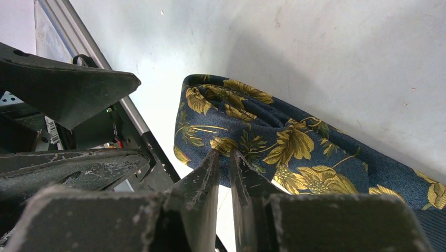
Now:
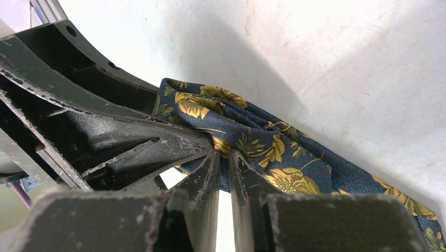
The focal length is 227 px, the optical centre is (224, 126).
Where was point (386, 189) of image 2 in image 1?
[431, 184]
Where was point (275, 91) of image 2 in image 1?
[308, 86]
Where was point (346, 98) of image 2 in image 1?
[389, 93]
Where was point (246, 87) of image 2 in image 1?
[275, 82]
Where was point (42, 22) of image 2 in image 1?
[47, 17]
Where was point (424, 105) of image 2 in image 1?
out of view
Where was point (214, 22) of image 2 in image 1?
[240, 13]
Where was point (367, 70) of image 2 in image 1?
[415, 63]
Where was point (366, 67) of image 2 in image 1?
[414, 60]
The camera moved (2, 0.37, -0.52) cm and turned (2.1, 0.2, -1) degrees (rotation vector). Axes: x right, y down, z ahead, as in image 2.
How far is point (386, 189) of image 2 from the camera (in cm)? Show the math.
Match in image 1: (431, 184)
Lens distortion: small
Without the rotation = (431, 184) rotated by (-2.1, -0.2, 1) degrees = (431, 196)
Disparity in x = 431 - 386 = 45 px
Pixels from centre = 431 - 224 = 207 px
Depth = (focal length * move right - pixels from centre * move ahead) / disparity = (227 * 2 - 207 * (-0.52)) / 45 = (454 - (-107.64)) / 45 = 561.64 / 45 = 12.5 cm
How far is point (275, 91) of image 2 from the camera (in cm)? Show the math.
Match in image 1: (308, 86)
Lens distortion: small
Without the rotation = (308, 86) rotated by (-2.1, -0.2, 1) degrees = (307, 96)
Disparity in x = 307 - 275 = 32 px
Pixels from centre = 307 - 224 = 83 px
Depth = (focal length * move right - pixels from centre * move ahead) / disparity = (227 * 2 - 83 * (-0.52)) / 32 = (454 - (-43.16)) / 32 = 497.16 / 32 = 15.5 cm
